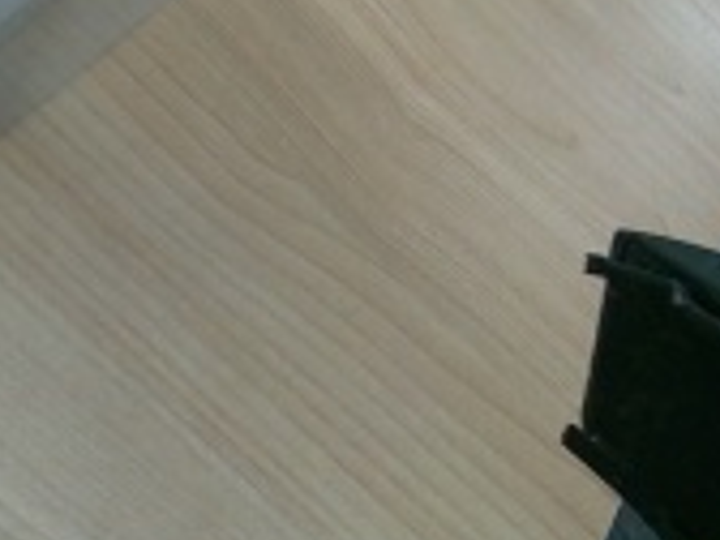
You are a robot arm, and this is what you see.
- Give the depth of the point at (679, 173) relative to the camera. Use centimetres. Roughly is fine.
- about 35 cm
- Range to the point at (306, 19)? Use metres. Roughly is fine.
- about 0.29 m
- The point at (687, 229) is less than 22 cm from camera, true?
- no
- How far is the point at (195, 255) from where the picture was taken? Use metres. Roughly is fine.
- about 0.24 m
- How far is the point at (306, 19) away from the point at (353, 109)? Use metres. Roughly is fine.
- about 0.03 m
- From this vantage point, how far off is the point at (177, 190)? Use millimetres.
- about 240 mm
